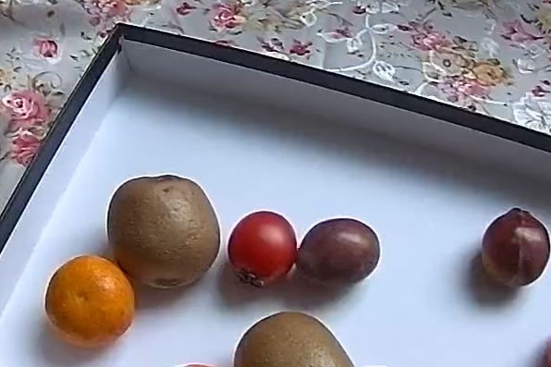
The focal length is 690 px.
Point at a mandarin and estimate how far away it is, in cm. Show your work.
Location: (91, 299)
Endpoints: (59, 267), (119, 337)
Size in pixels = sqrt((119 - 59)**2 + (337 - 267)**2) = 92 px
Physical size ~ 4.2 cm
Distance from the camera = focal length * physical size / size in pixels = 690 * 4.2 / 92 = 31.5 cm
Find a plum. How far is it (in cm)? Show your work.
Location: (337, 250)
Endpoints: (299, 248), (380, 253)
Size in pixels = sqrt((380 - 299)**2 + (253 - 248)**2) = 81 px
Physical size ~ 3.9 cm
Distance from the camera = focal length * physical size / size in pixels = 690 * 3.9 / 81 = 33.2 cm
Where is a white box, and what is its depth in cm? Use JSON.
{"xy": [368, 139], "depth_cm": 38.4}
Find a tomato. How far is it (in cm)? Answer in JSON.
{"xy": [262, 248], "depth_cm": 32.2}
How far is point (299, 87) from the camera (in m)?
0.373
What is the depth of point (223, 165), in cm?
37.6
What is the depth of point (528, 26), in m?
0.455
